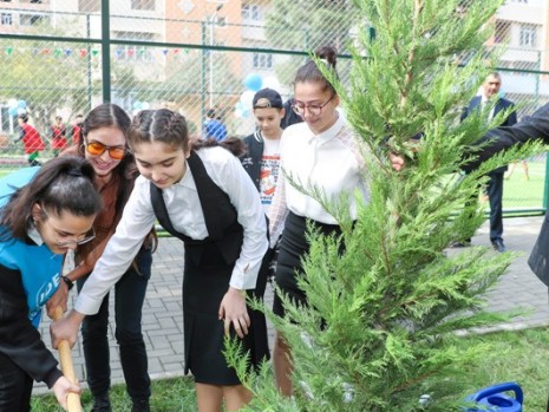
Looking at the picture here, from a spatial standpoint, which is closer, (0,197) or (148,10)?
(0,197)

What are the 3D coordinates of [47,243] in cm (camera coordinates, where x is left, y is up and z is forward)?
(91, -15, 246)

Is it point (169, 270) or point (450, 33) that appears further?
point (169, 270)

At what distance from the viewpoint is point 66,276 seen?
3.15 meters

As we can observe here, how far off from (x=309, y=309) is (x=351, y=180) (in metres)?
0.94

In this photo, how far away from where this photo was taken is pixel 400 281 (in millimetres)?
1884

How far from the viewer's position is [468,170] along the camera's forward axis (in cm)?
214

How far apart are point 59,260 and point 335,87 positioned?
146 centimetres

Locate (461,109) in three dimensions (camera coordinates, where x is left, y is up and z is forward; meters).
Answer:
(-0.57, 0.30, 1.88)

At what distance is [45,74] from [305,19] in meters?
5.57

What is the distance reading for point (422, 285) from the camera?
1.83 metres

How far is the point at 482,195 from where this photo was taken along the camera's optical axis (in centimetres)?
197

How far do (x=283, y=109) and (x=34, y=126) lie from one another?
22.7 ft

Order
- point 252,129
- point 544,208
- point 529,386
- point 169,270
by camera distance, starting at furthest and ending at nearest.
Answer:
point 252,129
point 544,208
point 169,270
point 529,386

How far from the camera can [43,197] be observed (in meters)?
2.39

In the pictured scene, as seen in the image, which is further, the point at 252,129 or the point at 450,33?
the point at 252,129

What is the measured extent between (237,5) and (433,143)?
45.2ft

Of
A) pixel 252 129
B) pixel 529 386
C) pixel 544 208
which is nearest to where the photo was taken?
pixel 529 386

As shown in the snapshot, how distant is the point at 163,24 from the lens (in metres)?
11.5

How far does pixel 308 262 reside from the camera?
82.7 inches

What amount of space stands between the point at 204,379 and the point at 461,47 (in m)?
1.86

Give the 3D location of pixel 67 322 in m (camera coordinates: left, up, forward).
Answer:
(0.93, -0.53, 2.74)

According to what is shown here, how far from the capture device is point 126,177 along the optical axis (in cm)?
303
